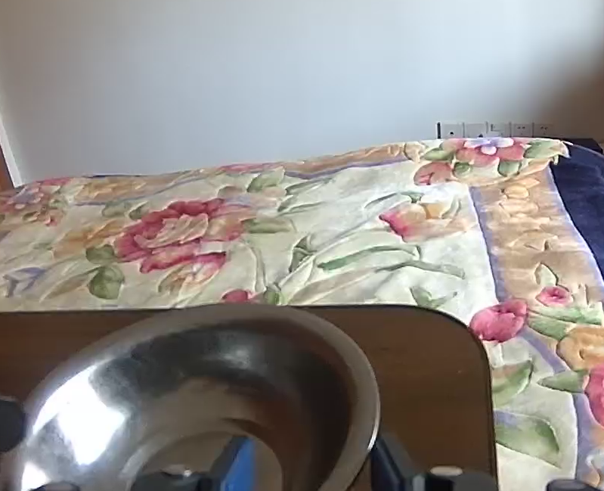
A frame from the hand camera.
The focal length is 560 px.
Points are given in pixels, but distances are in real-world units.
distance from pixel (515,54) to pixel (351,200) is roughly 3.5 feet
distance from pixel (10,233) to pixel (244,115) is roughly 3.4 feet
distance from pixel (482,13) to pixel (57,54) is roughly 5.0 feet
How much farther pixel (244,115) is than pixel (515,54) from the camera: 0.9 feet.
